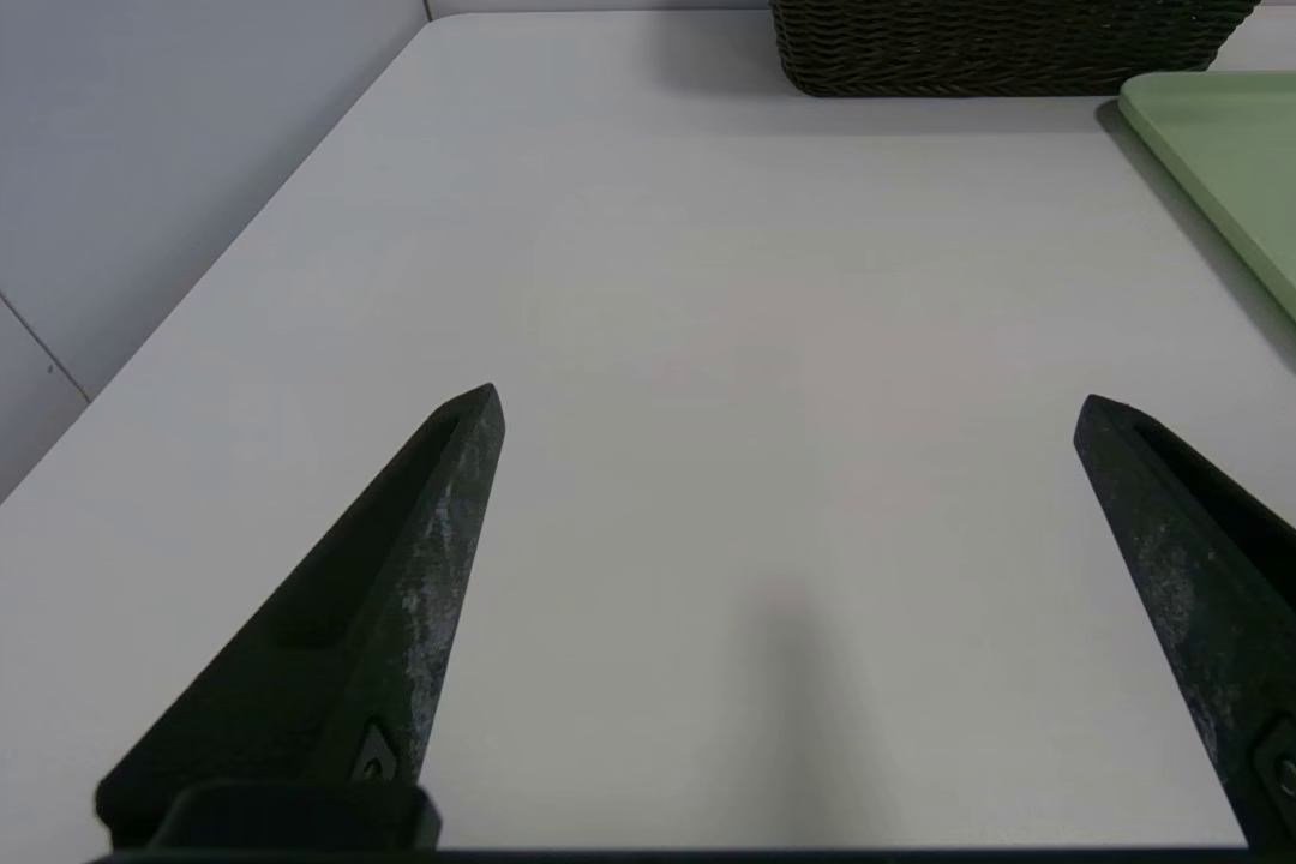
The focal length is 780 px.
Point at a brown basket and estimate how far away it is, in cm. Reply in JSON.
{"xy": [864, 46], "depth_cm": 41.1}
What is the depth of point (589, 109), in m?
0.438
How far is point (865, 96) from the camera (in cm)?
43.9
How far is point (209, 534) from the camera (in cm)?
22.6
